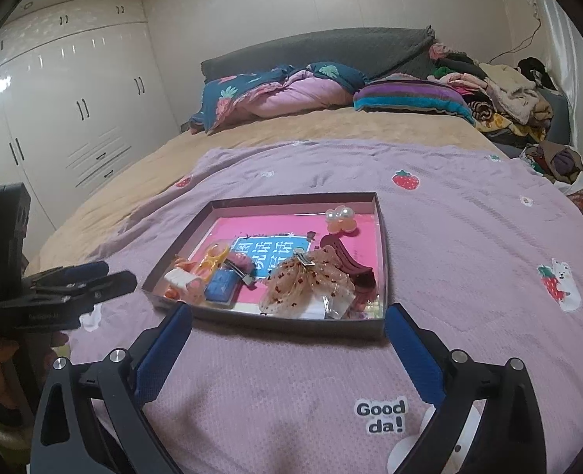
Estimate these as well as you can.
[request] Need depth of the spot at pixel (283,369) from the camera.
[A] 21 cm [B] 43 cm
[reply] A
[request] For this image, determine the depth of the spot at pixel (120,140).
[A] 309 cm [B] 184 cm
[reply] B
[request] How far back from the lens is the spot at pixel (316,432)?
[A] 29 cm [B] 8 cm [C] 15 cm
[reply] C
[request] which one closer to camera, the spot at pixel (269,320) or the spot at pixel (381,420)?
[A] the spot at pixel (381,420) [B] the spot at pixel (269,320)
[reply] A
